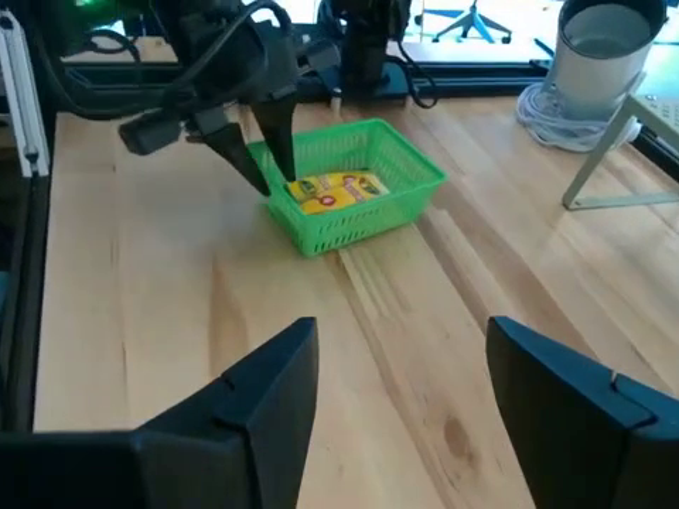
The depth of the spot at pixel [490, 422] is 316 mm.
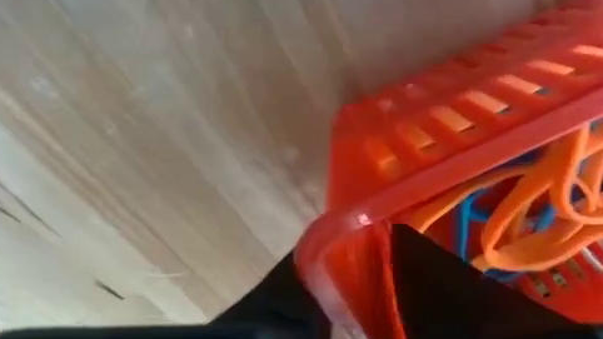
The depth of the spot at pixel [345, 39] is 102 mm.
